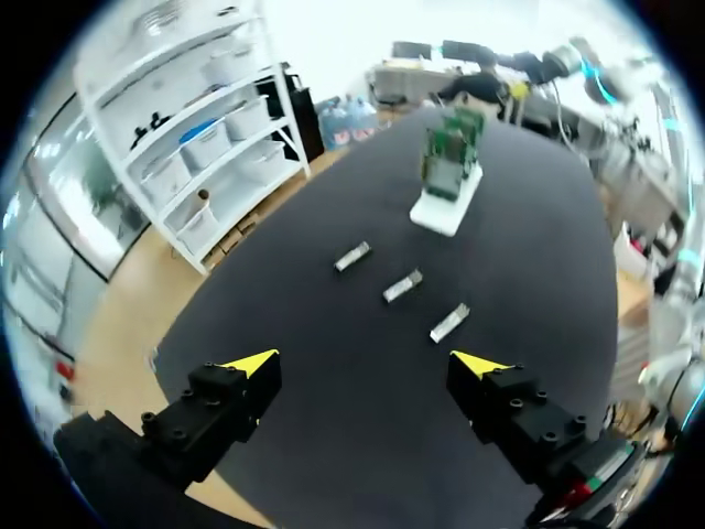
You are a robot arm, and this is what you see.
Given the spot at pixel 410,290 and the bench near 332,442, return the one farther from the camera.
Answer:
The spot at pixel 410,290.
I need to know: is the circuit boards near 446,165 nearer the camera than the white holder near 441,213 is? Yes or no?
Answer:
Yes.
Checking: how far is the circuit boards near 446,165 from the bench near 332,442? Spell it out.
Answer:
Fifteen inches.
